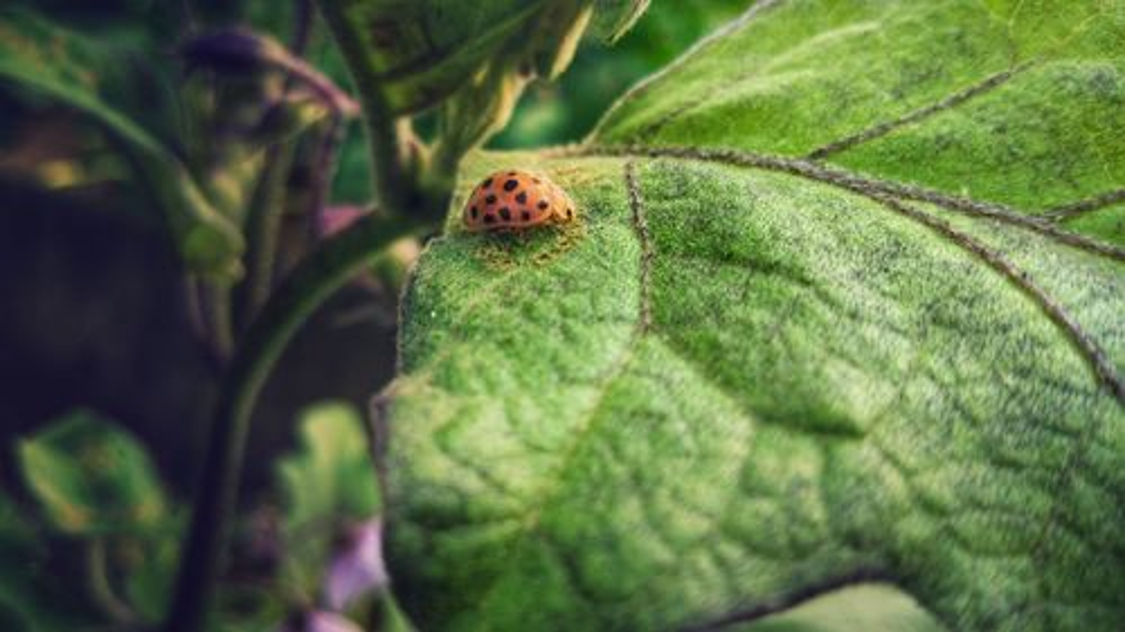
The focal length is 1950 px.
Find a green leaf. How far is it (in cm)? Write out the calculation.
Position in the image: (91, 477)
Endpoints: (23, 439), (163, 518)
Apparent size = √((163 - 23)² + (518 - 439)²) = 161 px
Real size ≈ 1.7 cm
Depth = focal length · real size / apparent size = 1950 · 1.7 / 161 = 20.6 cm
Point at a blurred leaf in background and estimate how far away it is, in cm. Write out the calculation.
Position in the image: (325, 489)
Endpoints: (304, 590), (343, 403)
Apparent size = √((343 - 304)² + (590 - 403)²) = 191 px
Real size ≈ 2.2 cm
Depth = focal length · real size / apparent size = 1950 · 2.2 / 191 = 22.5 cm
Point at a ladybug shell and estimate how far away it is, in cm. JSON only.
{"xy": [516, 203], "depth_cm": 13.2}
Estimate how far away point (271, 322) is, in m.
0.16
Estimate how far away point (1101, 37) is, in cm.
13.9
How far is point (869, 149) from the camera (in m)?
0.14
